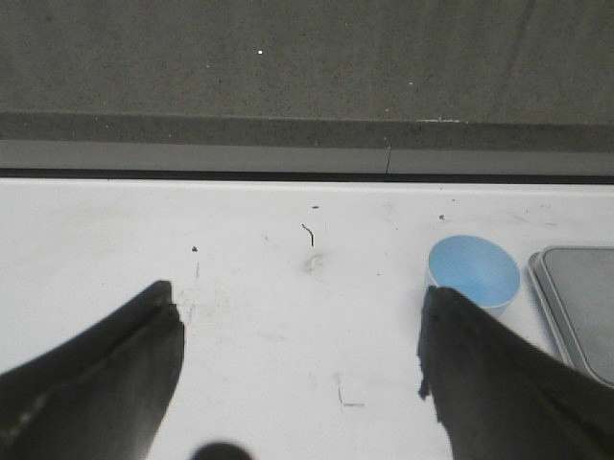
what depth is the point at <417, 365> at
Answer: Close to 414 mm.
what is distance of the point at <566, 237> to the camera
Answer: It's about 524 mm away.
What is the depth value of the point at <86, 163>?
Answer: Looks like 576 mm.
